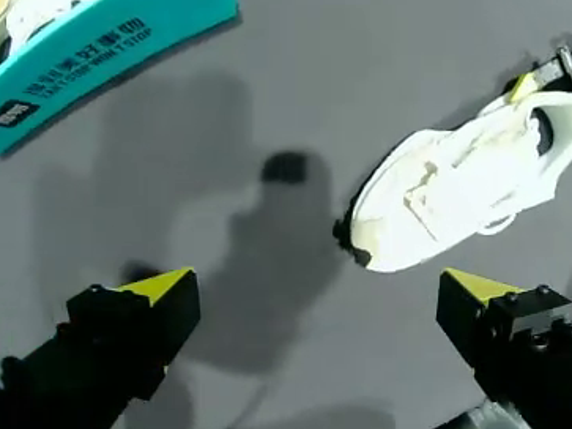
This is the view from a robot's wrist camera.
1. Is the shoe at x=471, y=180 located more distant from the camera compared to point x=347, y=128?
No.
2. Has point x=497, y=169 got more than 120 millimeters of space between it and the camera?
Yes.
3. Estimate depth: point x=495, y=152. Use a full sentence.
From the viewpoint of this photo, point x=495, y=152 is 238 millimeters away.
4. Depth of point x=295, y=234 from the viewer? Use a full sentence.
Point x=295, y=234 is at a depth of 343 millimeters.
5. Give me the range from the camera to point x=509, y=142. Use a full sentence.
The estimated depth of point x=509, y=142 from the camera is 235 millimeters.
